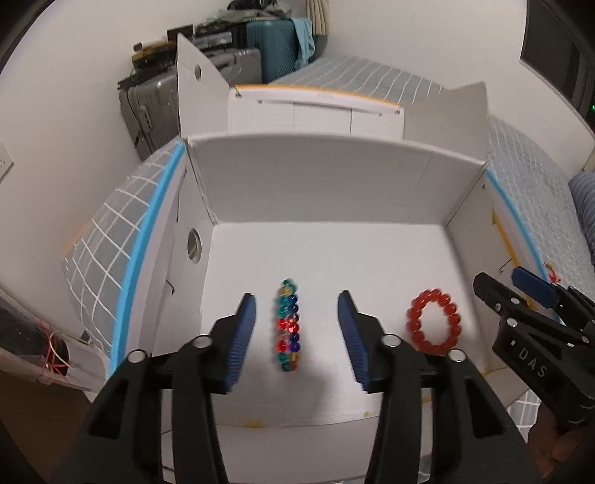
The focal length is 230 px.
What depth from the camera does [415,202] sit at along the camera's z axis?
0.806 ft

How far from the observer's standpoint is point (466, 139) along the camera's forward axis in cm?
21.8

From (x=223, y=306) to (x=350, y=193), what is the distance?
0.174 meters

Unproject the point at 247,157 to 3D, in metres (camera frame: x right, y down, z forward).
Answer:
(-0.043, -0.077, 0.188)

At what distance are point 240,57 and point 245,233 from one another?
0.634 metres

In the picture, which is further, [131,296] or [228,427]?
[228,427]

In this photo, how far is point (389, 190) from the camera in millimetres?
231

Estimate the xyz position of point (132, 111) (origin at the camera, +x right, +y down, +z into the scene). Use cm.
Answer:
(-44.8, -36.6, 42.9)

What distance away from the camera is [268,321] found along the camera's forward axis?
0.672 feet

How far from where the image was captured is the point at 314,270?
237 mm

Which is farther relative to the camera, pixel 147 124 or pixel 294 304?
pixel 147 124

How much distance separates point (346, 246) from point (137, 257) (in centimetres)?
20.9

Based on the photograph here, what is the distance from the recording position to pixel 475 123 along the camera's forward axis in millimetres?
195

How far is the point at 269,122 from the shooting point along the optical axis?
0.359 metres

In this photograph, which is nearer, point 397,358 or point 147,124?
point 397,358

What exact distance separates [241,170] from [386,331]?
0.684 feet

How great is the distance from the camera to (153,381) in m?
0.059
